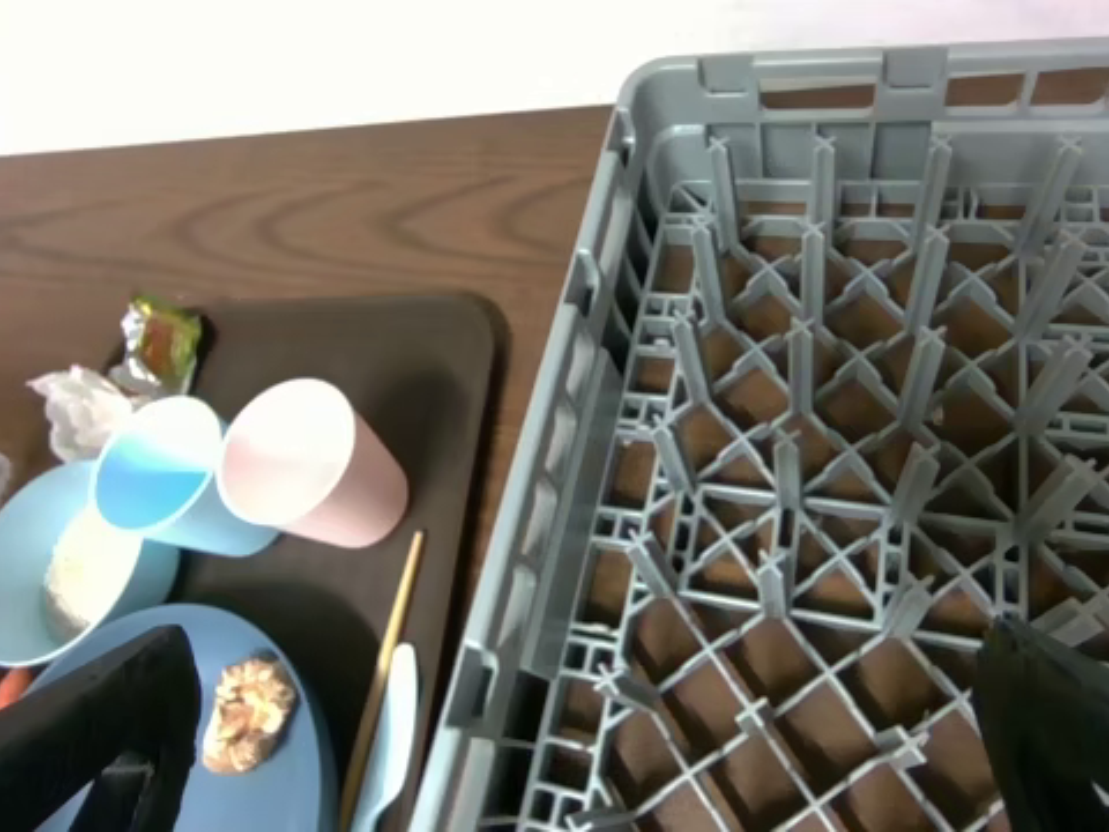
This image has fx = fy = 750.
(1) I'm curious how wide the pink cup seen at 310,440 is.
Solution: About 9.5 centimetres
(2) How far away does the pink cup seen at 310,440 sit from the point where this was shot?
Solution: About 40.9 centimetres
